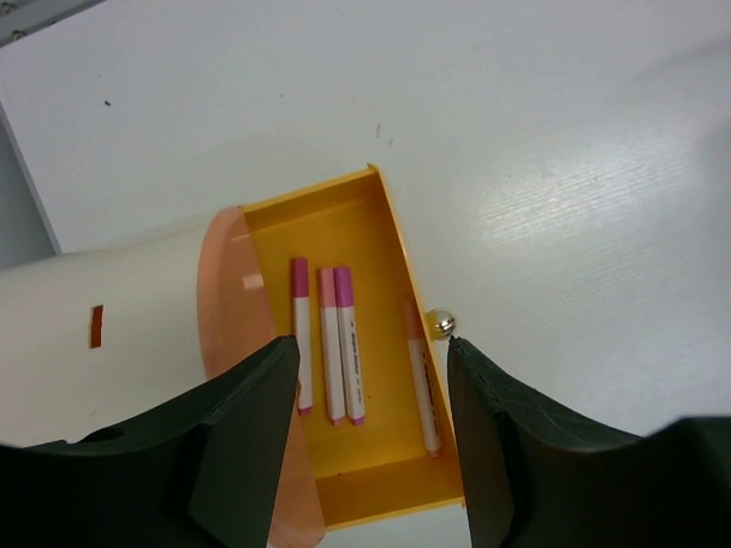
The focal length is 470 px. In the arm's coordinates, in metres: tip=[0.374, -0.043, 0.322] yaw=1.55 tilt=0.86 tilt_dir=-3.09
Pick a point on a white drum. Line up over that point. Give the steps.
White drum: at (108, 301)
Where the gripper would land: (404, 309)
Error right in the picture: about -0.141 m
Error up in the picture: about 0.012 m
Picture right, in the arm's axes = (cos(yaw), sin(yaw)) = (cos(1.55), sin(1.55)) = (0.021, 1.000)
Picture up, in the arm's axes = (-sin(yaw), cos(yaw)) = (-1.000, 0.021)
Move = error right * picture right + error up * picture up = -0.141 * (0.021, 1.000) + 0.012 * (-1.000, 0.021) = (-0.015, -0.141) m
Target = tip + move = (0.374, -0.043) + (-0.015, -0.141) = (0.359, -0.184) m
Distance to move = sqrt((-0.015)^2 + (-0.141)^2) = 0.142 m
Lined up already (within 0.02 m)? 0.142 >= 0.02, so no
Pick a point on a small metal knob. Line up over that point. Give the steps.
Small metal knob: at (443, 321)
Where the gripper would land: (404, 309)
Error right in the picture: about 0.028 m
Error up in the picture: about -0.006 m
Picture right, in the arm's axes = (cos(yaw), sin(yaw)) = (cos(1.55), sin(1.55)) = (0.021, 1.000)
Picture up, in the arm's axes = (-sin(yaw), cos(yaw)) = (-1.000, 0.021)
Move = error right * picture right + error up * picture up = 0.028 * (0.021, 1.000) + (-0.006) * (-1.000, 0.021) = (0.007, 0.028) m
Target = tip + move = (0.374, -0.043) + (0.007, 0.028) = (0.381, -0.015) m
Distance to move = sqrt(0.007^2 + 0.028^2) = 0.029 m
Lined up already (within 0.02 m)? 0.029 >= 0.02, so no
